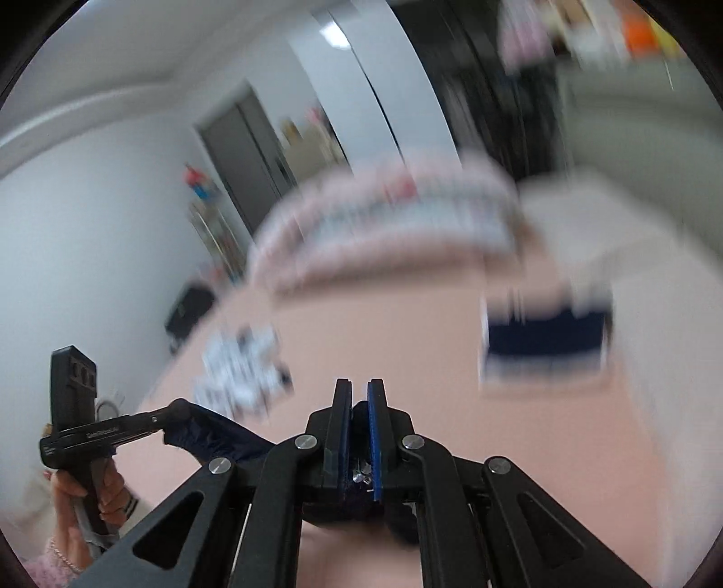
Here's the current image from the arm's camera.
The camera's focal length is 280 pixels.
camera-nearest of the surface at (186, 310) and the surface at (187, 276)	the surface at (186, 310)
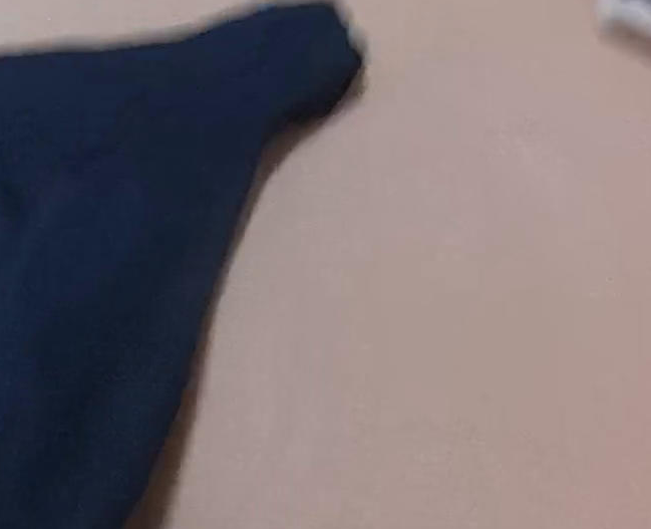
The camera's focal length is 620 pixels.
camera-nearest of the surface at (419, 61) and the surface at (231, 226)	the surface at (231, 226)
